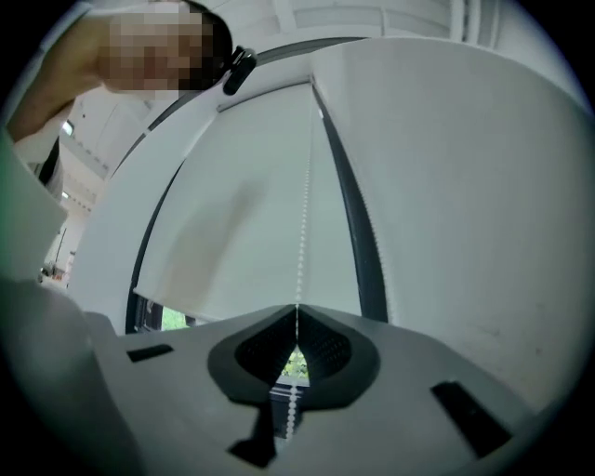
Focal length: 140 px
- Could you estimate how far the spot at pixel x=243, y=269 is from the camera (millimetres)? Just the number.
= 252
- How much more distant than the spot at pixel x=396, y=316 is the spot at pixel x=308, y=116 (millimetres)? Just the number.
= 266
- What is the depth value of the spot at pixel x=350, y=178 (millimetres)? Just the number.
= 272
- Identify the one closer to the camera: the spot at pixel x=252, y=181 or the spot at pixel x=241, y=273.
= spot at pixel x=241, y=273
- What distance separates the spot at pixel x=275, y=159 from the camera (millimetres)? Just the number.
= 350
